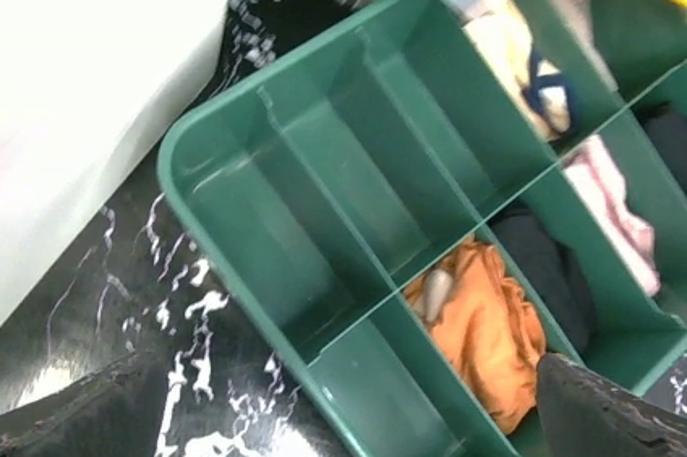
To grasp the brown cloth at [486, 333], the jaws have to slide right.
